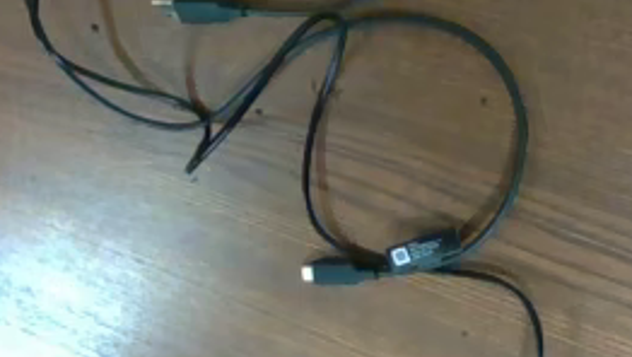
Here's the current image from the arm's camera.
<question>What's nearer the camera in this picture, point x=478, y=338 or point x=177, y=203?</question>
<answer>point x=478, y=338</answer>
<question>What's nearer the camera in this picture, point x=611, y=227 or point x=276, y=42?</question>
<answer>point x=611, y=227</answer>
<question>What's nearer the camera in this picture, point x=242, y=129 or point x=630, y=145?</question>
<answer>point x=630, y=145</answer>
